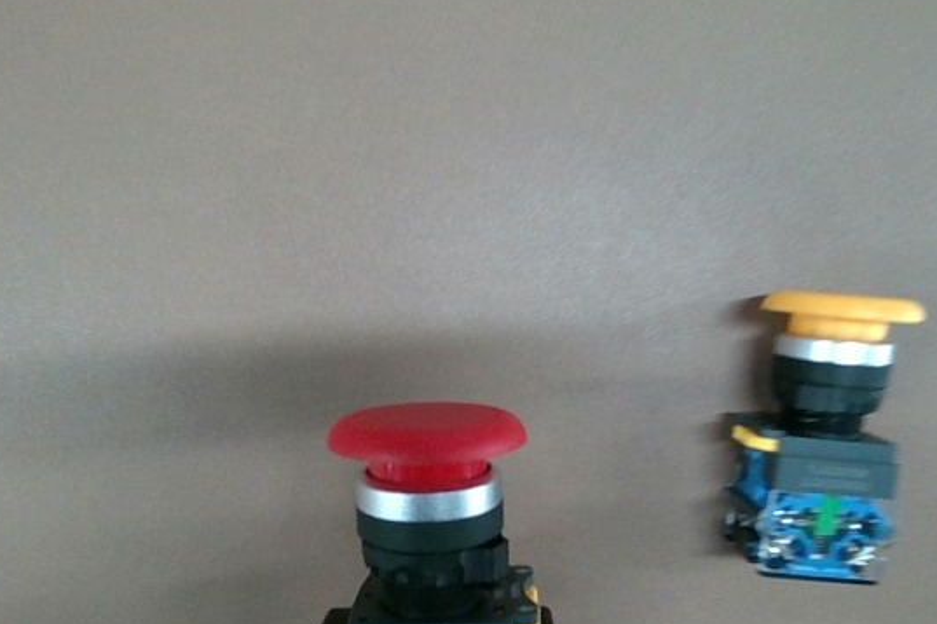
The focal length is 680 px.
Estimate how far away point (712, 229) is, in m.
0.193
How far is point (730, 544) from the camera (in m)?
0.205
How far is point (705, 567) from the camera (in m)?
0.206
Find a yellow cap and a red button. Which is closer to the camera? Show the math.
Yellow cap: pixel (824, 316), depth ≈ 17.3 cm
Red button: pixel (421, 447), depth ≈ 12.7 cm
Depths: 12.7 < 17.3
Closer to the camera: red button
